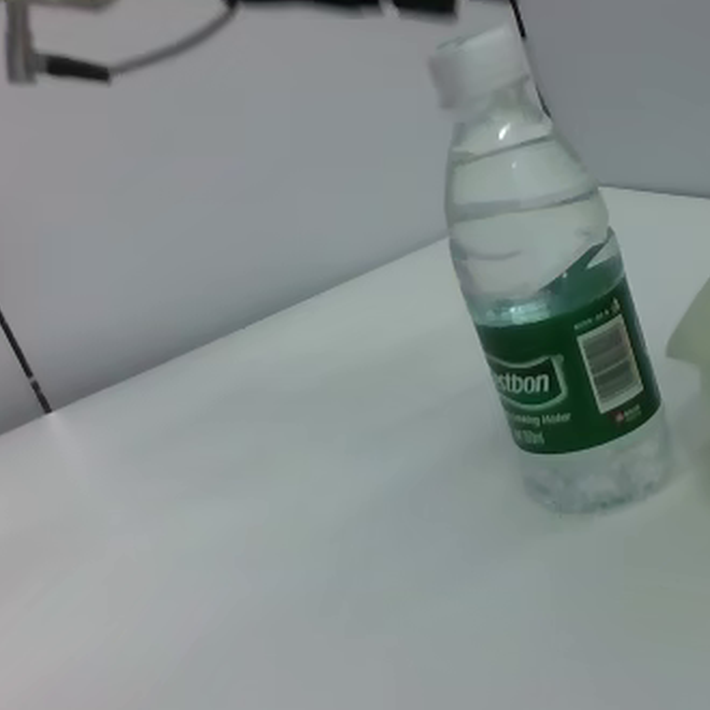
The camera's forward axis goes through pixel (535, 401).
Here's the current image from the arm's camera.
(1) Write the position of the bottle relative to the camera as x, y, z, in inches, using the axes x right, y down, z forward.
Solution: (0.2, -1.2, 18.1)
